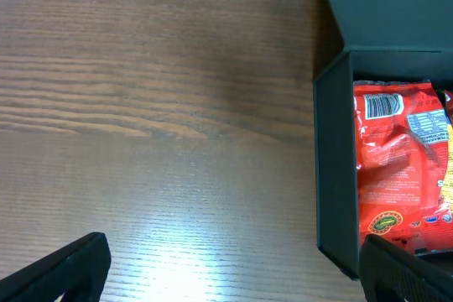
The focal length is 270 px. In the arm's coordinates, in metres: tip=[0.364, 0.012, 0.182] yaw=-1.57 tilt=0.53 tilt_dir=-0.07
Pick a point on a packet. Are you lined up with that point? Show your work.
Packet: at (406, 214)
Spot straight below the gripper: (222, 198)
Gap right in the image ≈ 0.158 m
Gap up in the image ≈ -0.008 m
Image right, in the arm's axes = (cos(yaw), sin(yaw)) = (cos(-1.57), sin(-1.57)) = (0.001, -1.000)
Image up, in the arm's axes = (-sin(yaw), cos(yaw)) = (1.000, 0.001)
Move = gap right * image right + gap up * image up = 0.158 * (0.001, -1.000) + (-0.008) * (1.000, 0.001) = (-0.008, -0.158) m
New position = tip + move = (0.364, 0.012) + (-0.008, -0.158) = (0.356, -0.146) m
Length of the move = sqrt((-0.008)^2 + (-0.158)^2) = 0.158 m
Lined up (within 0.02 m)? 0.158 >= 0.02, so no
